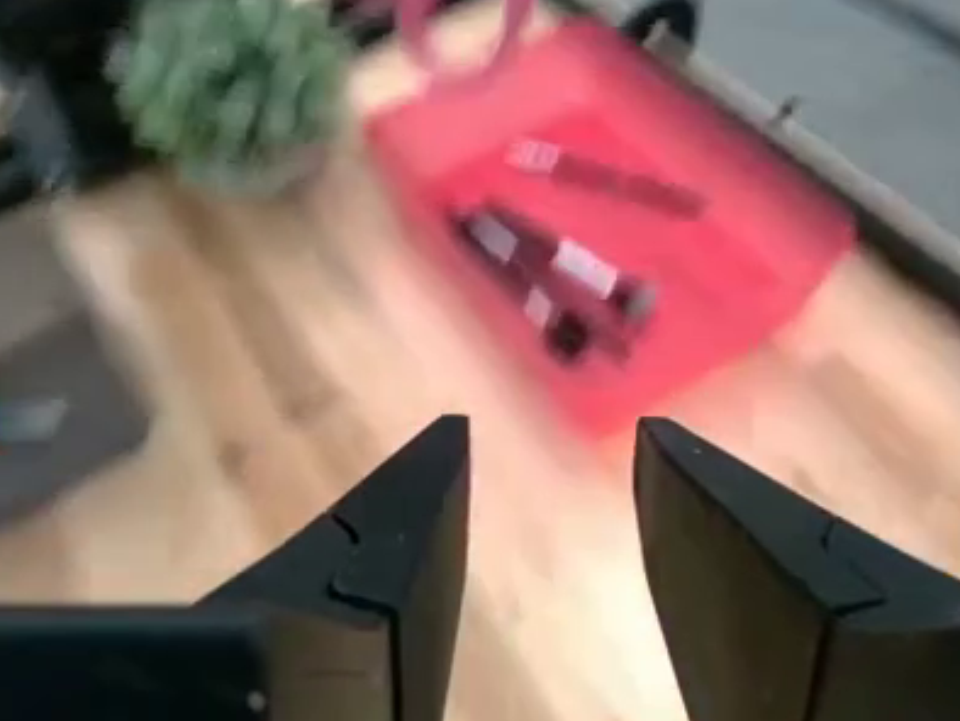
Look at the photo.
In the wrist view, how should the gripper be shifted to sit in line with the potted plant at (227, 62) in meters? Return JSON. Positive means left and down. -> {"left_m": 0.163, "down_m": -0.031}
Estimate the camera's range to the potted plant at (227, 62). (in meters) Return JSON. -> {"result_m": 0.472}
